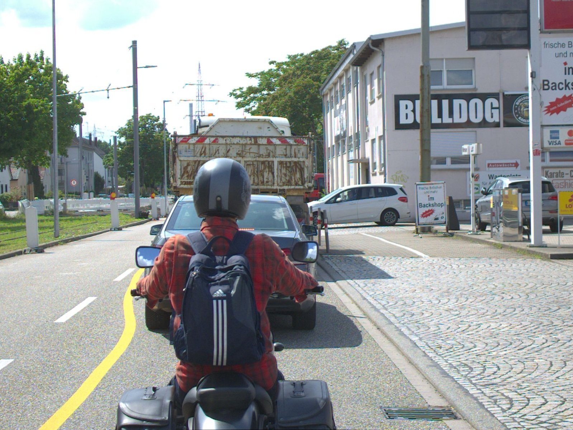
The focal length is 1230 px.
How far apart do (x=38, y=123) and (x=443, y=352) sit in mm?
65266

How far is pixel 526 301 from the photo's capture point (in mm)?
15561

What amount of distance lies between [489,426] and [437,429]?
34cm

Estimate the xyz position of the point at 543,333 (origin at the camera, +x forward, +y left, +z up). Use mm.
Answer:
(12387, -2586, -1178)

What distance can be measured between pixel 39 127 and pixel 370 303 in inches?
2384

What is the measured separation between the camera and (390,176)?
5295 cm

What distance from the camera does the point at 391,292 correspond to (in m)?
17.8

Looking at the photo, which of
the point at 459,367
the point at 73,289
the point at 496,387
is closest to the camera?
the point at 496,387

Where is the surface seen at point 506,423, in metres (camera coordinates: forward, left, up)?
(8.00, -1.43, -1.34)

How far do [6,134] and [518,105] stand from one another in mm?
36820

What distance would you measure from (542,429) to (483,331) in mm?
5039

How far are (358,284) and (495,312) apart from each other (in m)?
4.96

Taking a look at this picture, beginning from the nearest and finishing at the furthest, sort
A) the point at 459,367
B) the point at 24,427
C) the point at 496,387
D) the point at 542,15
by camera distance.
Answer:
1. the point at 24,427
2. the point at 496,387
3. the point at 459,367
4. the point at 542,15

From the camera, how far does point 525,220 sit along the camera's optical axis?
93.2 feet

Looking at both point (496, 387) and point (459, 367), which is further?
point (459, 367)

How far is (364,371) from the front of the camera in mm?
10586

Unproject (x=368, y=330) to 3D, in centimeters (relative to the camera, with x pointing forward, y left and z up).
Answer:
(1342, -89, -126)

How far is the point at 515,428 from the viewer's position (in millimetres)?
7848

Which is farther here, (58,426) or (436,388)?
(436,388)

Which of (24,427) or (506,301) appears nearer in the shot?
(24,427)

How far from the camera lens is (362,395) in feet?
30.5

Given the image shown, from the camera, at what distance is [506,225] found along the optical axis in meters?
34.5

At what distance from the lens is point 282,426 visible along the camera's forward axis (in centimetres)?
450
